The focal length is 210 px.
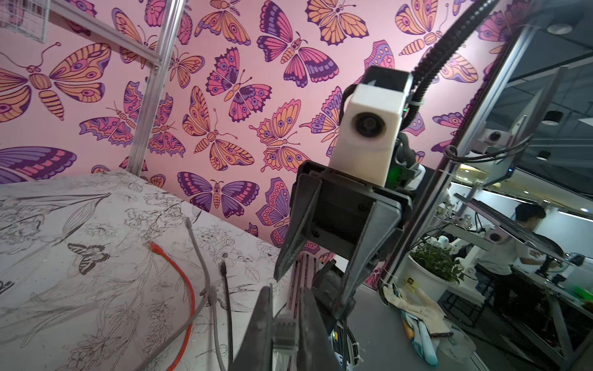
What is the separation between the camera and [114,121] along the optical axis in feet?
2.27

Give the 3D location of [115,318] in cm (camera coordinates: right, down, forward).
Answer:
(-27.0, 20.5, 33.2)

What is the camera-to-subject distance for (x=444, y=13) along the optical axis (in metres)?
0.61

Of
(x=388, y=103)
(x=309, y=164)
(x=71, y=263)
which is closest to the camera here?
(x=388, y=103)

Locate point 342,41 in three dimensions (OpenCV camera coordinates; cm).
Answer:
(18.3, -41.4, 66.1)

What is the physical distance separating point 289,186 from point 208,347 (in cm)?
49.2

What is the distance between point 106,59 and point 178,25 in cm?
26.5

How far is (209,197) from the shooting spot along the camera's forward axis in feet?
2.65

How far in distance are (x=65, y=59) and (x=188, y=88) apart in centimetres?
31.4

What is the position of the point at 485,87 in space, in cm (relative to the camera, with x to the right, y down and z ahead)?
(59.2, -25.9, 61.2)

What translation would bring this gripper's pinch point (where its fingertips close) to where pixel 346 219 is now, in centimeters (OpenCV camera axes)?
(5.7, -1.8, 9.5)

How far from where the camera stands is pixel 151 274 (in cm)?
43.2

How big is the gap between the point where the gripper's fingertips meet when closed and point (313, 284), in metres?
0.37

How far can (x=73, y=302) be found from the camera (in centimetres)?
32.8

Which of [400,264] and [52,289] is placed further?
[400,264]

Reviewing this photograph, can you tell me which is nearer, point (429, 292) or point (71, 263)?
point (71, 263)

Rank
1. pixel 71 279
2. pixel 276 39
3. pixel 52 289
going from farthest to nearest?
pixel 276 39
pixel 71 279
pixel 52 289

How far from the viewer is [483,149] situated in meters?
0.62

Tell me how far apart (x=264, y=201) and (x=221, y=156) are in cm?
22.3

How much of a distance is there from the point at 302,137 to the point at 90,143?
66.6 cm

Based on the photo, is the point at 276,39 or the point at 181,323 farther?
the point at 276,39

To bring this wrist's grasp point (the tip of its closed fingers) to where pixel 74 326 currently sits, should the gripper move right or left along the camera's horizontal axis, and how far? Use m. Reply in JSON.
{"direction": "left", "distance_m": 0.302}

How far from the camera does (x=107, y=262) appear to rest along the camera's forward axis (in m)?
0.42

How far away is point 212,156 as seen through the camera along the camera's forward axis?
2.565ft

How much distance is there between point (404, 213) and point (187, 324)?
39.1 centimetres

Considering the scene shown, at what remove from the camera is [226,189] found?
2.599 feet

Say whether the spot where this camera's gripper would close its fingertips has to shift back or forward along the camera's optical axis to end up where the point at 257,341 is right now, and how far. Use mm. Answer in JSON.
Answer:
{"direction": "back", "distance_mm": 31}
